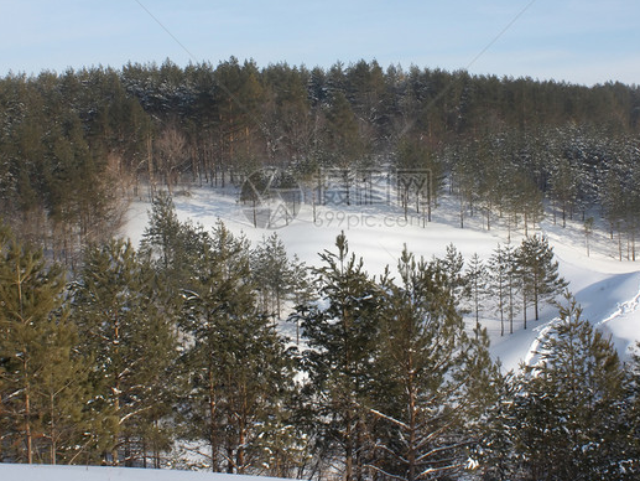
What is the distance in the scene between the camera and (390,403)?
530 inches

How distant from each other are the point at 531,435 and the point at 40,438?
11323 millimetres

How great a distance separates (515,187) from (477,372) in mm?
48241

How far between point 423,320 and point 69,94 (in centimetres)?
6452

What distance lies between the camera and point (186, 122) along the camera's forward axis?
6391 centimetres

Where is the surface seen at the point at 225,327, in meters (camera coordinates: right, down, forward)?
(-2.29, 2.11, 14.35)

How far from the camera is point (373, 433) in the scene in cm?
1387

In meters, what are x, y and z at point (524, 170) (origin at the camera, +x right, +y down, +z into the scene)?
(25.27, -8.68, 70.01)

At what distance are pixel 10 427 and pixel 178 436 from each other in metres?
3.66

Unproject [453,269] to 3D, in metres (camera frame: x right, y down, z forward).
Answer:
(8.74, 1.85, 37.50)

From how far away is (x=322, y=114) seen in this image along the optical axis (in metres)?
69.0

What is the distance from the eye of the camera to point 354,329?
14058 millimetres

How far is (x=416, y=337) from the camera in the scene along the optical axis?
13.4 meters

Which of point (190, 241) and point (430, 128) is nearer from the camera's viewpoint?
point (190, 241)

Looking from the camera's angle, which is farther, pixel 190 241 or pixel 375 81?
pixel 375 81

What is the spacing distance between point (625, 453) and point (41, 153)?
45238mm

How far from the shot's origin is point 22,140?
4701cm

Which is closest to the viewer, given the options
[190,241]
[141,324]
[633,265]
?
[141,324]

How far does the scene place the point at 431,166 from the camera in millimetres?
59703

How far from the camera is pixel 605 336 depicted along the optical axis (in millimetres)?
31277

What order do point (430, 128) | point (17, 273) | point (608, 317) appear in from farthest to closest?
1. point (430, 128)
2. point (608, 317)
3. point (17, 273)

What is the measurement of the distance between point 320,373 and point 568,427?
6268 mm
